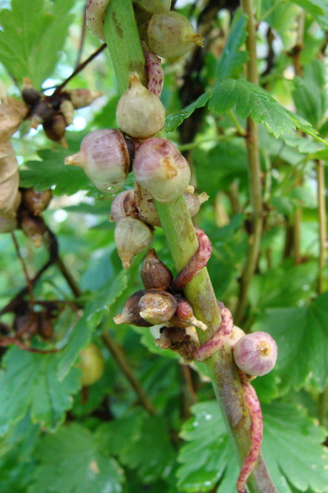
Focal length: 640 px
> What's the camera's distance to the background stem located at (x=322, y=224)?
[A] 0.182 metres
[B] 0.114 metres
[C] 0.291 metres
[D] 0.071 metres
[A]
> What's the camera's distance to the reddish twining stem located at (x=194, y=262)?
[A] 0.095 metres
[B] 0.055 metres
[A]
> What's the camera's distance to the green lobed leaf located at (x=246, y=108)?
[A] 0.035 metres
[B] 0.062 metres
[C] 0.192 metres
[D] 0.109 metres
[D]
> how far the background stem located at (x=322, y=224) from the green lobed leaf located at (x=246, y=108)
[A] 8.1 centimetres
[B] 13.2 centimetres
[A]
